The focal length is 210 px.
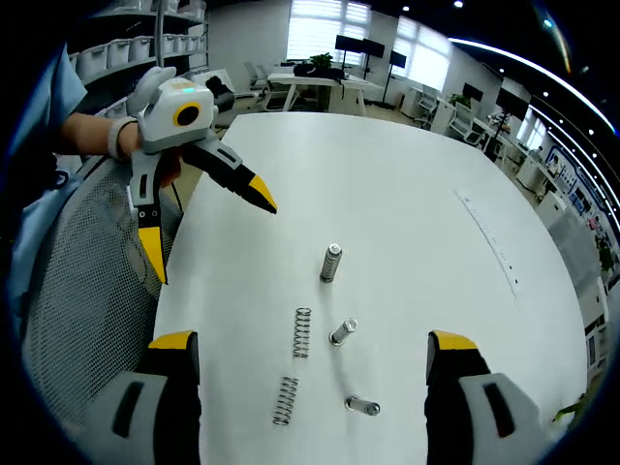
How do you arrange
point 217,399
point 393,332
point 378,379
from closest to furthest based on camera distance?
point 217,399
point 378,379
point 393,332

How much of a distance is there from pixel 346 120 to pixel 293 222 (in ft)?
1.73

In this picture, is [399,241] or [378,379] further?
[399,241]

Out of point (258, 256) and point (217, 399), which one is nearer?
point (217, 399)

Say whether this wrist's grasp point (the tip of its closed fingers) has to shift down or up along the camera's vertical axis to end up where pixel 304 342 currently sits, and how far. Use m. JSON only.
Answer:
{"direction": "down", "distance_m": 0.045}

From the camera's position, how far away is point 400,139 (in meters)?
0.57

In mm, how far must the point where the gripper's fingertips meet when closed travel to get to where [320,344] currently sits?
84

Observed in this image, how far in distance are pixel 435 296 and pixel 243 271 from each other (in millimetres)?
256

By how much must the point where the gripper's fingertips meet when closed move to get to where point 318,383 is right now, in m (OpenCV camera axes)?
(0.000, 0.081, 0.043)

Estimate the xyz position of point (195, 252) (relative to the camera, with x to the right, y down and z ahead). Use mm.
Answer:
(-164, 17, 250)

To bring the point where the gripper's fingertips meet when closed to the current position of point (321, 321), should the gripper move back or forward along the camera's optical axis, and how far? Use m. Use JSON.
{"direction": "forward", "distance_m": 0.086}

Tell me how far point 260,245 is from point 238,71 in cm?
365.7

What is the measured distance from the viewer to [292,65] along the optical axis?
1.94 metres

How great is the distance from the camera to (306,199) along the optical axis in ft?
1.09

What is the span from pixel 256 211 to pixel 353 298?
7.52 inches

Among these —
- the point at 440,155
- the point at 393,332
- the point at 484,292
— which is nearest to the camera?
the point at 393,332

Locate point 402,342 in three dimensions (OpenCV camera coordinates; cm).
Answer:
(10.2, 11.8, 19.9)

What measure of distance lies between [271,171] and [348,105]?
251.8cm

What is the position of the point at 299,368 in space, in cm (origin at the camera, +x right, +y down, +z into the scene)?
(-1.4, 12.9, 17.7)

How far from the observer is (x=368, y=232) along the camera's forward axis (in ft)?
0.98

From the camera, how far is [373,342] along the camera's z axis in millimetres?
199

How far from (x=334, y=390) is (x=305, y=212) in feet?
0.81

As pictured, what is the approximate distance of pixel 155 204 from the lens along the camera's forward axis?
140mm

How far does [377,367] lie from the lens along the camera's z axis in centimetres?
18.1

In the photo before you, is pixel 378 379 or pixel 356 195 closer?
pixel 378 379

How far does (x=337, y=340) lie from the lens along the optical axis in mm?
187

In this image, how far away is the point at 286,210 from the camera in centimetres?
31.2
